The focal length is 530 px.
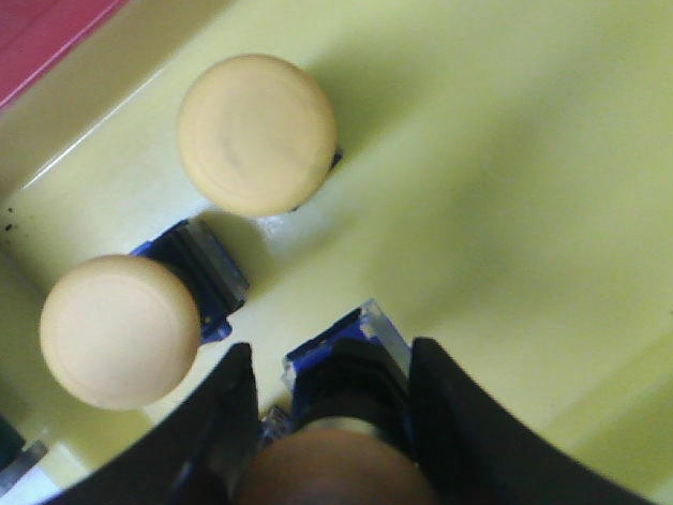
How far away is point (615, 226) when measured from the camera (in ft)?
0.671

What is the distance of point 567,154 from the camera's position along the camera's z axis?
0.201 metres

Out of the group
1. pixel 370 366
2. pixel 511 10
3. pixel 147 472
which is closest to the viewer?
pixel 147 472

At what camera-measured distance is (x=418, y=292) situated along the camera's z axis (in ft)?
0.681

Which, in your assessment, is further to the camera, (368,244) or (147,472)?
(368,244)

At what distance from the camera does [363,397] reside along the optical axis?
10.7cm

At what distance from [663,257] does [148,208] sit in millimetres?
199

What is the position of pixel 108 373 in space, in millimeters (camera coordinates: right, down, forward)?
(-56, 30, 131)

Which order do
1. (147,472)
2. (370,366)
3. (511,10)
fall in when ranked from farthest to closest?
(511,10), (370,366), (147,472)

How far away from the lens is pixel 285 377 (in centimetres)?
14.3

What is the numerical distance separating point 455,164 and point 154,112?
116 mm

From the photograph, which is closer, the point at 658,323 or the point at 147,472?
the point at 147,472

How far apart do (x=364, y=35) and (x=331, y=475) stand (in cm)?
16.1

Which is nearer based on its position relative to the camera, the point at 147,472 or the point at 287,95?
the point at 147,472

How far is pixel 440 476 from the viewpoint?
0.092 m

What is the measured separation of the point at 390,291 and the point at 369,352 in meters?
0.082

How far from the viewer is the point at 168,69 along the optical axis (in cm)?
19.5

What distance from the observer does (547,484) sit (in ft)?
0.214

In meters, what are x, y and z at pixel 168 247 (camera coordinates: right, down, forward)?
(-0.053, -0.002, 0.167)

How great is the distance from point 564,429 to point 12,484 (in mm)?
193

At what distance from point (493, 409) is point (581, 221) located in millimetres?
142

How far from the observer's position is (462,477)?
0.258 feet

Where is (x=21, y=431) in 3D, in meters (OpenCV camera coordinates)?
(-0.099, 0.056, 0.168)
